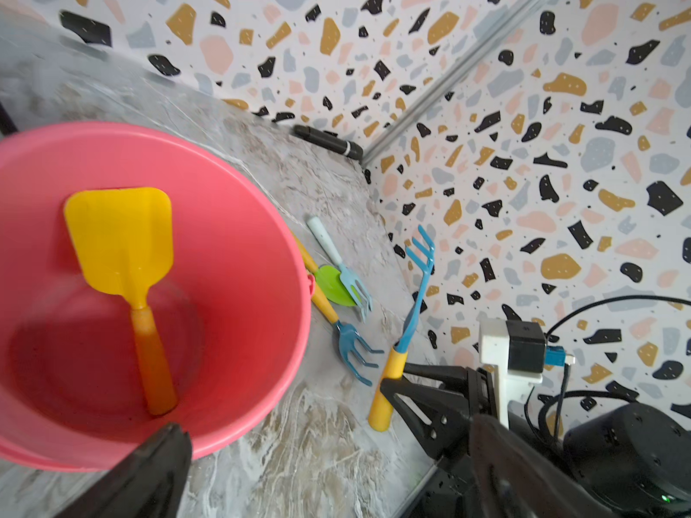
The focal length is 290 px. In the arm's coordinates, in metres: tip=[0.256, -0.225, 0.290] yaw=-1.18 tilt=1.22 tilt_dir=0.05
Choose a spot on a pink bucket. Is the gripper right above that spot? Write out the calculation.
Pink bucket: at (227, 304)
Spot straight below the gripper: (206, 456)
Offset right in the picture ≈ 0.034 m
Offset up in the picture ≈ 0.144 m
Picture right, in the arm's axes = (cos(yaw), sin(yaw)) = (cos(-1.18), sin(-1.18)) = (0.381, -0.925)
Picture up, in the arm's axes = (-sin(yaw), cos(yaw)) = (0.925, 0.381)
Move = offset right · picture right + offset up · picture up = 0.034 · (0.381, -0.925) + 0.144 · (0.925, 0.381) = (0.146, 0.023) m
Target = tip + move = (0.256, -0.225) + (0.146, 0.023) = (0.402, -0.202) m
Length of the move = √(0.146² + 0.023²) = 0.148 m
Lined up (within 0.02 m)? 0.148 ≥ 0.02, so no
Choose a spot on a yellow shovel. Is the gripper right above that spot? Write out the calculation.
Yellow shovel: at (118, 222)
Spot straight below the gripper: (206, 456)
Offset right in the picture ≈ -0.085 m
Offset up in the picture ≈ 0.152 m
Picture right, in the arm's axes = (cos(yaw), sin(yaw)) = (cos(-1.18), sin(-1.18)) = (0.381, -0.925)
Picture up, in the arm's axes = (-sin(yaw), cos(yaw)) = (0.925, 0.381)
Move = offset right · picture right + offset up · picture up = -0.085 · (0.381, -0.925) + 0.152 · (0.925, 0.381) = (0.108, 0.137) m
Target = tip + move = (0.256, -0.225) + (0.108, 0.137) = (0.364, -0.088) m
Length of the move = √(0.108² + 0.137²) = 0.174 m
Lined up (within 0.02 m)? 0.174 ≥ 0.02, so no
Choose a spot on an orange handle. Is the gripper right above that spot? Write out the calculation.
Orange handle: at (158, 387)
Spot straight below the gripper: (206, 456)
Offset right in the picture ≈ 0.000 m
Offset up in the picture ≈ 0.062 m
Picture right, in the arm's axes = (cos(yaw), sin(yaw)) = (cos(-1.18), sin(-1.18)) = (0.381, -0.925)
Picture up, in the arm's axes = (-sin(yaw), cos(yaw)) = (0.925, 0.381)
Move = offset right · picture right + offset up · picture up = 0.000 · (0.381, -0.925) + 0.062 · (0.925, 0.381) = (0.057, 0.024) m
Target = tip + move = (0.256, -0.225) + (0.057, 0.024) = (0.313, -0.201) m
Length of the move = √(0.057² + 0.024²) = 0.062 m
Lined up (within 0.02 m)? 0.062 ≥ 0.02, so no
